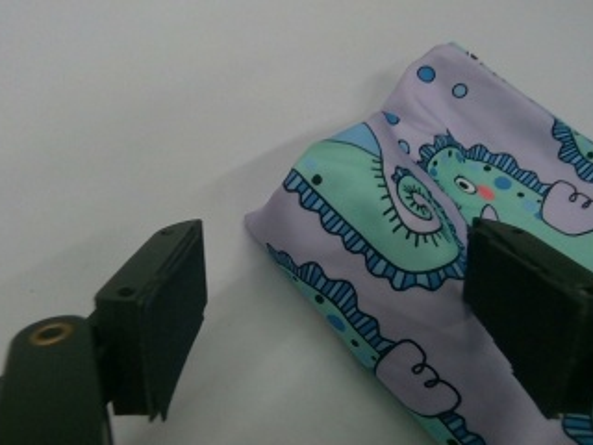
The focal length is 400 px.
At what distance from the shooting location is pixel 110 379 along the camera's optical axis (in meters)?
0.067

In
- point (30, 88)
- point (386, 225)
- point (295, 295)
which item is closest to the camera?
point (386, 225)

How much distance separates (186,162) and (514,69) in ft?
0.641

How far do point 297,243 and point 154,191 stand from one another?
0.198ft

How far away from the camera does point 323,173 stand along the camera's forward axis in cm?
12.1

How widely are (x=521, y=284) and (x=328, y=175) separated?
0.061 metres

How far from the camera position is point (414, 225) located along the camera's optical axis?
0.116 metres

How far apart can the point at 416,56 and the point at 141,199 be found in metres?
0.164

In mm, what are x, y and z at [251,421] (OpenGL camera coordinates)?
(-13, -57, -115)

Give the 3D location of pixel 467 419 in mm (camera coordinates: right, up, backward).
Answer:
(47, -54, -109)

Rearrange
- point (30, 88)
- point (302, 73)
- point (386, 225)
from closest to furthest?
1. point (386, 225)
2. point (30, 88)
3. point (302, 73)

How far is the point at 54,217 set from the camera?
13.6cm

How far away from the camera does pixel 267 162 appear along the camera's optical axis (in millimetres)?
164

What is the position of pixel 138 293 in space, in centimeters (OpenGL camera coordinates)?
(-2.6, -1.2, -6.7)

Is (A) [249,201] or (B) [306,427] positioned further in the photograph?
(A) [249,201]

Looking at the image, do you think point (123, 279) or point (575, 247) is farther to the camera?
point (575, 247)

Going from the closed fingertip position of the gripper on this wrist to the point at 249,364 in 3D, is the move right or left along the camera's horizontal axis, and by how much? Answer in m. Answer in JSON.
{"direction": "left", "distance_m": 0.024}

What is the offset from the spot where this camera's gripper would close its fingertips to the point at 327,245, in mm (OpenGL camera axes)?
(0, 1, -7)

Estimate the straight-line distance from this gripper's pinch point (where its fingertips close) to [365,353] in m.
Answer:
0.034

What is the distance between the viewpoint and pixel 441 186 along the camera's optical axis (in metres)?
0.153

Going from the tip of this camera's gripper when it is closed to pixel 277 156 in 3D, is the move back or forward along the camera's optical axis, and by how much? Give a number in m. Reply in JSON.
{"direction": "forward", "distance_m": 0.053}

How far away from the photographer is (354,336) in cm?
12.0

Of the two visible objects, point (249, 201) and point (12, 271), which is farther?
point (249, 201)

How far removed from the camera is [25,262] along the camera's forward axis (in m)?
0.127

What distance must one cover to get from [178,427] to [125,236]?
0.064 metres

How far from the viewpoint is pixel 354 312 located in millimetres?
118

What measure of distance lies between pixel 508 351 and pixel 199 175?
0.387 feet
